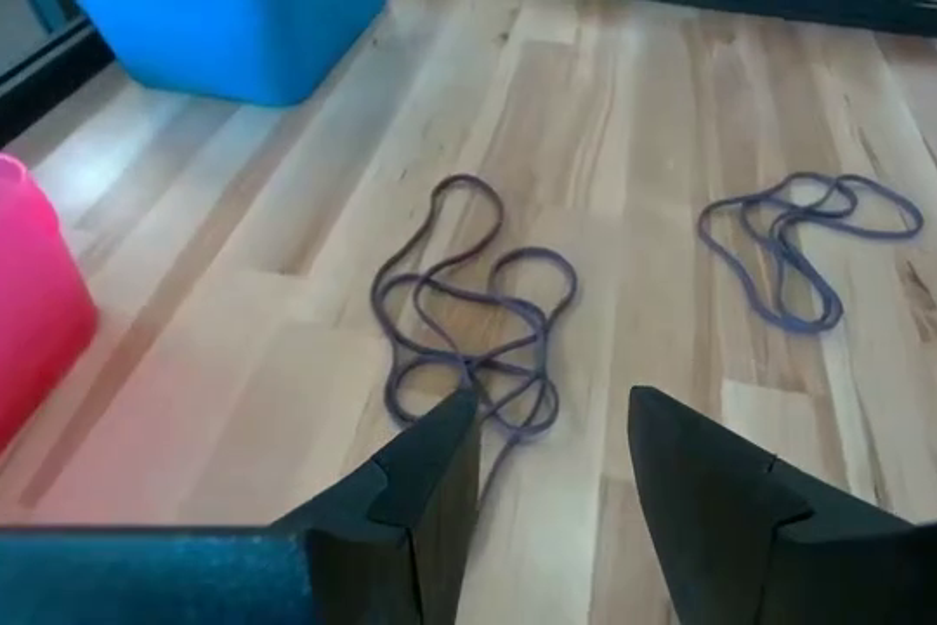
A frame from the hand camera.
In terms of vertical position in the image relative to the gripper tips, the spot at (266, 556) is further down.
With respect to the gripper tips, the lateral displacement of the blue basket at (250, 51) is 146 mm left.
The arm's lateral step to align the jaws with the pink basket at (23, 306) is 171 mm left.
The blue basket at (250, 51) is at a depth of 291 mm.
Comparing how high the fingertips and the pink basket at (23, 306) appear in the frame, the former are lower.
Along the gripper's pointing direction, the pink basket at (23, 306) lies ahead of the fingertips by 76 mm.
